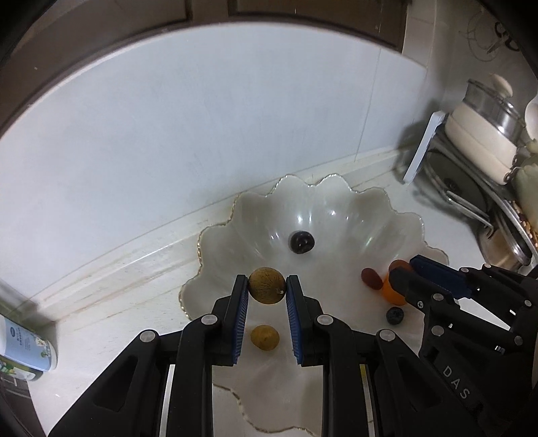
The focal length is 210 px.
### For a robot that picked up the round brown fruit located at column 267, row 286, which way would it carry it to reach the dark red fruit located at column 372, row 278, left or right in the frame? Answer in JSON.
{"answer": "right"}

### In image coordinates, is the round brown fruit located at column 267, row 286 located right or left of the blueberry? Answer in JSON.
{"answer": "left"}

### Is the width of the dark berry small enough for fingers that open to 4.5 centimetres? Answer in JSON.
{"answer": true}

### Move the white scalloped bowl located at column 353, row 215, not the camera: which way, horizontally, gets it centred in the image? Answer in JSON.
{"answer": "left"}

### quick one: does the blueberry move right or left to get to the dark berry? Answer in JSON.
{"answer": "left"}

